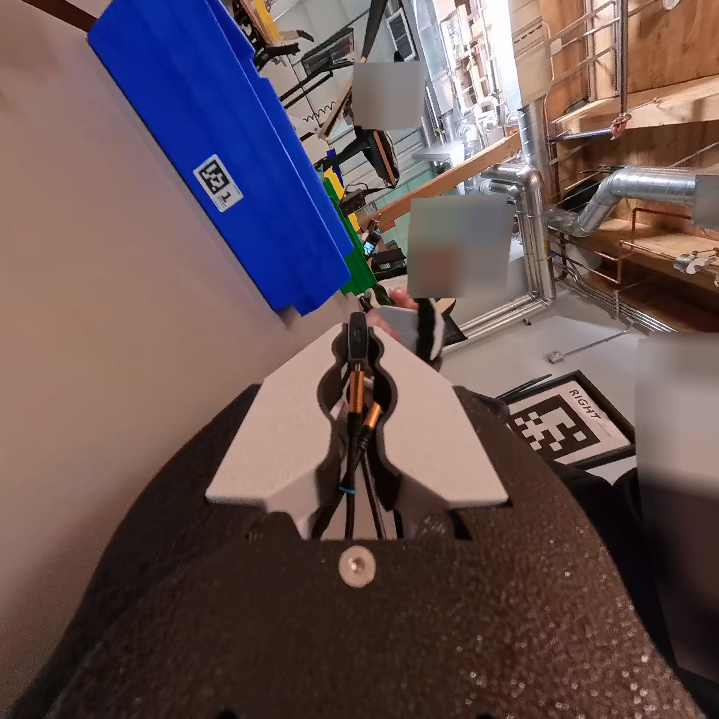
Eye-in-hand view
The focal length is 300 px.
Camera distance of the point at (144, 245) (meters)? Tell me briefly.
The point at (144, 245) sits about 0.208 m away.
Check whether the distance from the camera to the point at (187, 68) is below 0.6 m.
Yep
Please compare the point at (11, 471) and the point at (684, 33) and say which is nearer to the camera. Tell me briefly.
The point at (11, 471).
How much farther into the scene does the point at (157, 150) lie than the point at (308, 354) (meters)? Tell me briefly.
0.163 m farther.
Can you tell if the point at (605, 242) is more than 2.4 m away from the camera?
Yep
